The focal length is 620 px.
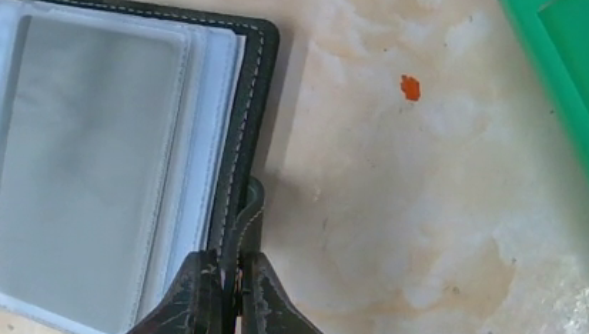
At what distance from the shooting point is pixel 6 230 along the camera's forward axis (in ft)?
0.60

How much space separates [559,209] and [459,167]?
0.03 meters

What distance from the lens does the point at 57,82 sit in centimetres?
18.0

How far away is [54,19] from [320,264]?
0.11 meters

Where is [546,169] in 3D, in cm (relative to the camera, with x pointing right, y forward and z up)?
(6.4, 16.1, -0.1)

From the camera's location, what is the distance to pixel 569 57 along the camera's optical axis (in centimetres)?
12.5

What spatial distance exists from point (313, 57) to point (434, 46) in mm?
32

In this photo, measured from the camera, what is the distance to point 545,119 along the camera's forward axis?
0.16m

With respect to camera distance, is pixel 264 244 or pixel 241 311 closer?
pixel 241 311

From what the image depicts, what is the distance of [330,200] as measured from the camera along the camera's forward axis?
6.80 inches

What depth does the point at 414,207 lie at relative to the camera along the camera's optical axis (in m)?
0.17

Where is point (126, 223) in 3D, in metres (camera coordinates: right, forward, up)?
(-0.049, 0.174, -0.016)

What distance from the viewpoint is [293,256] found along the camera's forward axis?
0.575 feet

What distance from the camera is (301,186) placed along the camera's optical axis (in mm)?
174

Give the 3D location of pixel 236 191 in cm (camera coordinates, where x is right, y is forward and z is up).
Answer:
(-1.6, 16.8, -0.7)

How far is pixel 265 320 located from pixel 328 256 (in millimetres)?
77

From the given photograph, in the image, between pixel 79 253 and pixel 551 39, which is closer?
pixel 551 39

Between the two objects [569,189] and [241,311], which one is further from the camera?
[569,189]

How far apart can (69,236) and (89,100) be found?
0.04 meters

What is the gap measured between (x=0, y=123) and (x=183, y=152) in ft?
0.20

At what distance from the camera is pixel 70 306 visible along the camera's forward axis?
179 millimetres
